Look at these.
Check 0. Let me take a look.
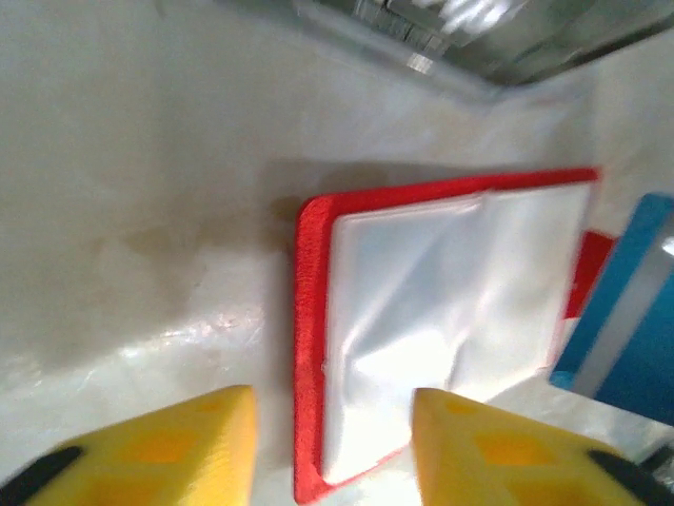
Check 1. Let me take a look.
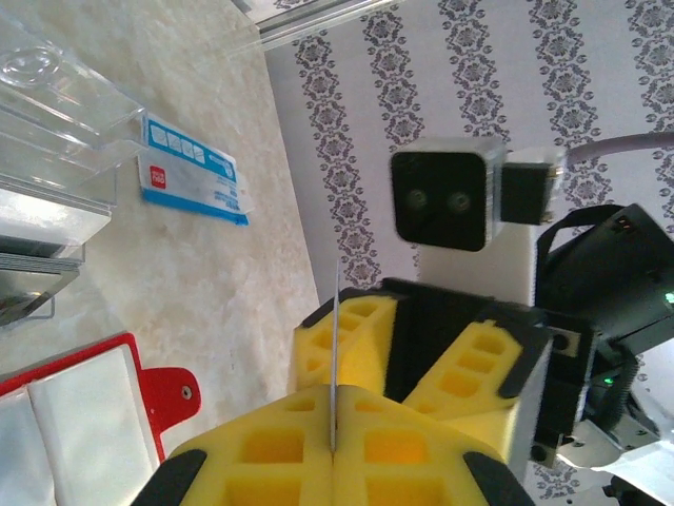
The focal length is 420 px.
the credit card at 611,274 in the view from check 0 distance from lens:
14.5 cm.
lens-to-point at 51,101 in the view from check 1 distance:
17.4 cm.
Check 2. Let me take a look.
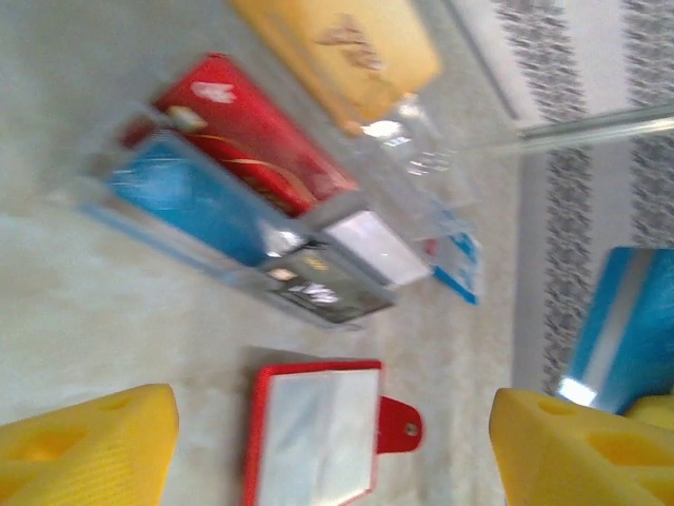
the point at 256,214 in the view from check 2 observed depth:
18.4 cm.
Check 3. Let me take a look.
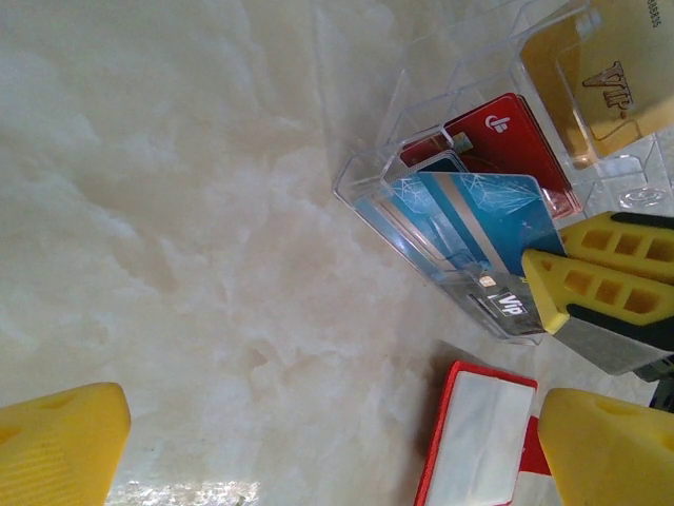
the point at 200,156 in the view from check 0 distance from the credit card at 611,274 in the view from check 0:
14.2 cm.
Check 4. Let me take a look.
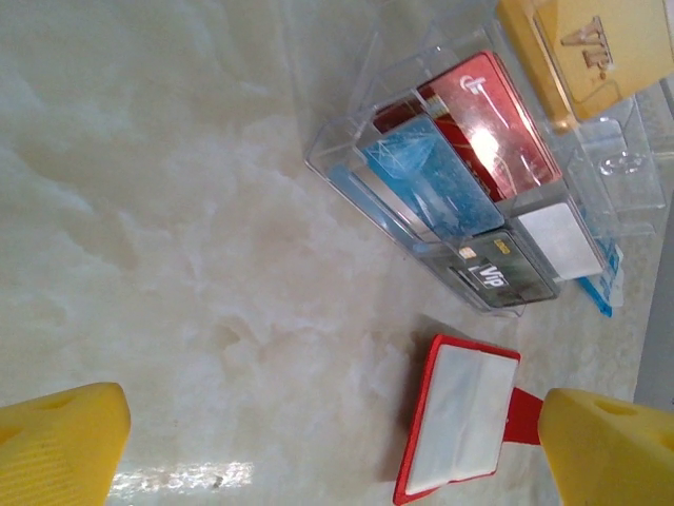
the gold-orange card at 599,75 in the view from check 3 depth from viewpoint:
18.4 cm.
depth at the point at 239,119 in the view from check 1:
55.6 cm.
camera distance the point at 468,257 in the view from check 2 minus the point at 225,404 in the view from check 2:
29.4 cm.
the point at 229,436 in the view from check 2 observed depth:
23.1 cm.
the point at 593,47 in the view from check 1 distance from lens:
64.3 cm.
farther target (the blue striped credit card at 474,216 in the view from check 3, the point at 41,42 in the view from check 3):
The blue striped credit card at 474,216 in the view from check 3.
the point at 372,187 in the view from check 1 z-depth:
75.6 cm.
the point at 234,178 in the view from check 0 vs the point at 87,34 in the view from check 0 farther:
The point at 234,178 in the view from check 0.
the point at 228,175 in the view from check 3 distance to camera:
17.3 cm.
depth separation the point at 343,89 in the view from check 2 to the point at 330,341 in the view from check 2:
12.2 cm.
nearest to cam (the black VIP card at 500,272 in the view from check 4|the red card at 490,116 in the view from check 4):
The red card.
